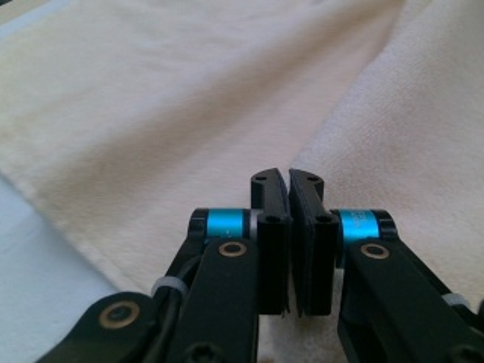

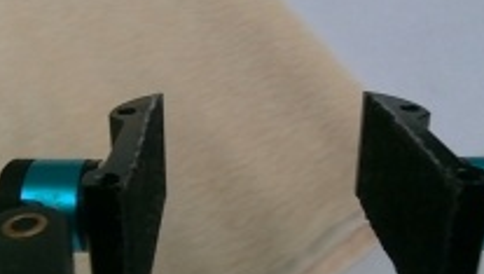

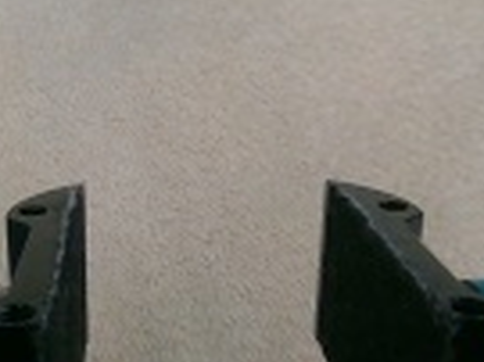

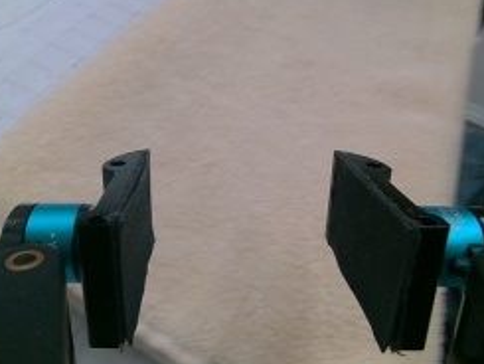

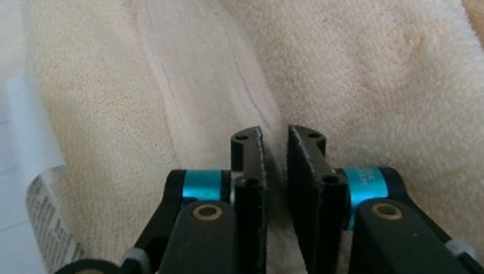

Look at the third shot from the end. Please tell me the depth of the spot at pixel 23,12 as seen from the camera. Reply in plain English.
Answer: The camera is separated from the spot at pixel 23,12 by 18.5 centimetres.
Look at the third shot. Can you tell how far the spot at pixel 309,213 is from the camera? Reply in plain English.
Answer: The depth at the spot at pixel 309,213 is 16.7 centimetres.
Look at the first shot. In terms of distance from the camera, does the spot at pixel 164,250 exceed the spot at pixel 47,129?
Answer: nope
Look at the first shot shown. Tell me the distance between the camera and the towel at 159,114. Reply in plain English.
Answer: The depth of the towel at 159,114 is 20.5 centimetres.
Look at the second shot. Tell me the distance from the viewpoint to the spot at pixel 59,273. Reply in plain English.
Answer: In camera coordinates, the spot at pixel 59,273 has a depth of 5.8 centimetres.
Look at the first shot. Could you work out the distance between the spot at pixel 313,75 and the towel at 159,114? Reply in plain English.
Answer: The estimated distance from the towel at 159,114 to the spot at pixel 313,75 is 11.0 centimetres.
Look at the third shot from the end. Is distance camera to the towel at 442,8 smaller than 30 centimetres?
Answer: yep
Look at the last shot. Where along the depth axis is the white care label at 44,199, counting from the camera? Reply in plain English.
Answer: The depth of the white care label at 44,199 is 9.8 centimetres.
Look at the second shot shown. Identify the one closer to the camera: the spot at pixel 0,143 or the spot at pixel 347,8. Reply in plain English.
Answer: In the depth comparison of the spot at pixel 0,143 and the spot at pixel 347,8, the closer one is the spot at pixel 0,143.
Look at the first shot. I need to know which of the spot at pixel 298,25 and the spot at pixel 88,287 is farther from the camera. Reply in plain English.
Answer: Between the spot at pixel 298,25 and the spot at pixel 88,287, the object deeper in the scene is the spot at pixel 298,25.
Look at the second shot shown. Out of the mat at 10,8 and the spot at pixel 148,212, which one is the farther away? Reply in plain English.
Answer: Of the mat at 10,8 and the spot at pixel 148,212, the one with the larger depth is the mat at 10,8.
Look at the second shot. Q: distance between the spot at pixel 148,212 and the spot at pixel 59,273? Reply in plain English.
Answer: The spot at pixel 148,212 and the spot at pixel 59,273 are 3.0 centimetres apart.
